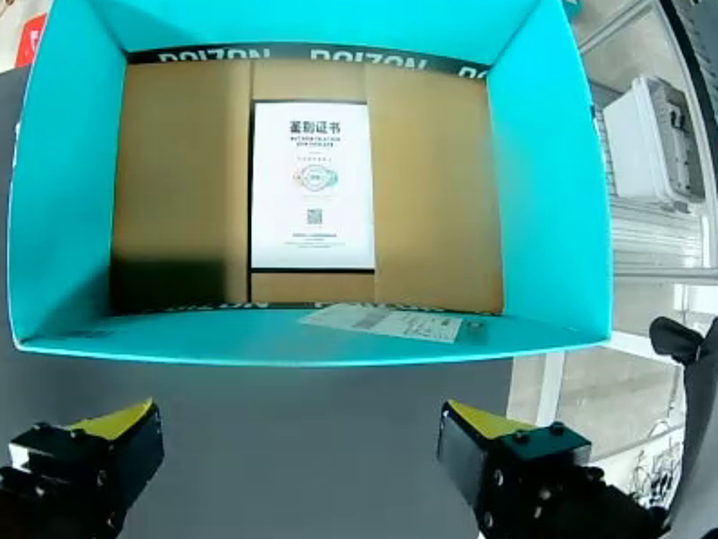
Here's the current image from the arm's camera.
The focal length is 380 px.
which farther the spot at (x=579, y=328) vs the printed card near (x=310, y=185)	The printed card near (x=310, y=185).
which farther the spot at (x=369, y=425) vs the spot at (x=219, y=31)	The spot at (x=369, y=425).
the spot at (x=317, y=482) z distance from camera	13.7 in.
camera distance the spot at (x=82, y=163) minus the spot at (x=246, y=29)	-1.7 in.
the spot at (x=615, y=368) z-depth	49.3 in.
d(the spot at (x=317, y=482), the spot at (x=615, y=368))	56.3 in.
